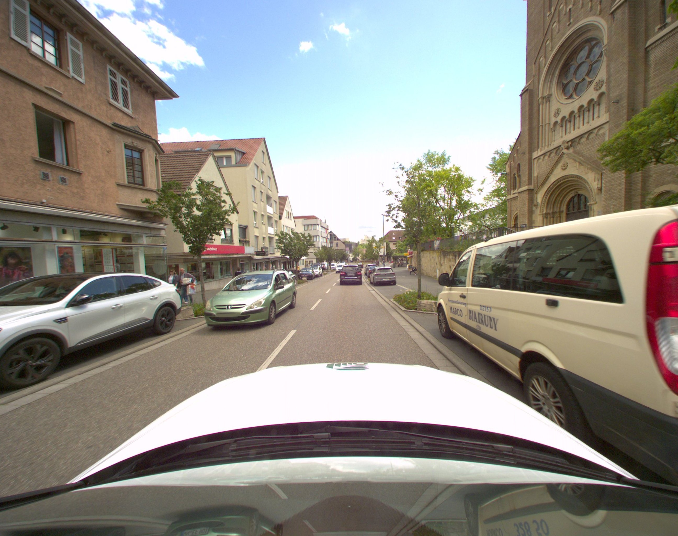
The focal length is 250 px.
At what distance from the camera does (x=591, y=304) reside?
1700 millimetres

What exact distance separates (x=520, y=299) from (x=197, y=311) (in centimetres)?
920

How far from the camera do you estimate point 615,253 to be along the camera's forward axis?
1570 mm

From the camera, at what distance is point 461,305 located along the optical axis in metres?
4.11

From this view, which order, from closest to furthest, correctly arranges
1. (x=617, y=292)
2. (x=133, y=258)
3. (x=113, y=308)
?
(x=617, y=292) → (x=113, y=308) → (x=133, y=258)

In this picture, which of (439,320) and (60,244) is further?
(60,244)

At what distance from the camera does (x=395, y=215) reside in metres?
10.1

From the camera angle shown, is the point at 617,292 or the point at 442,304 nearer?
the point at 617,292

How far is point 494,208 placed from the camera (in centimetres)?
4132

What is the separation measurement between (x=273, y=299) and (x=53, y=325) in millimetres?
4245

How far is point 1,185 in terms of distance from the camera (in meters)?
6.76

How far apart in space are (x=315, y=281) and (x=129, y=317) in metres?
22.4

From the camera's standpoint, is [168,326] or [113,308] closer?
[113,308]

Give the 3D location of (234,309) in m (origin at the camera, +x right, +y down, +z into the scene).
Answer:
(-2.95, 1.14, 6.87)

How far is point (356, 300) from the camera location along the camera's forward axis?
11.5 meters

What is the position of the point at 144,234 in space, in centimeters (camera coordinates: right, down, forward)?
(-903, -141, 1149)

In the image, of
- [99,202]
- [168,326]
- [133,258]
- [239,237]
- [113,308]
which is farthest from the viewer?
[239,237]

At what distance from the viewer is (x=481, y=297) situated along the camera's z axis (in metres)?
3.33

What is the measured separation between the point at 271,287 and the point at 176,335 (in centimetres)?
264

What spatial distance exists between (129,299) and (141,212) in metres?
8.08

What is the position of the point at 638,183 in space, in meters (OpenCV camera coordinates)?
(14.91, -4.13, 12.85)

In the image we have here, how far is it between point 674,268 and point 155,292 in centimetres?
794

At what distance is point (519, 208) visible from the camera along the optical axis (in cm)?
2114
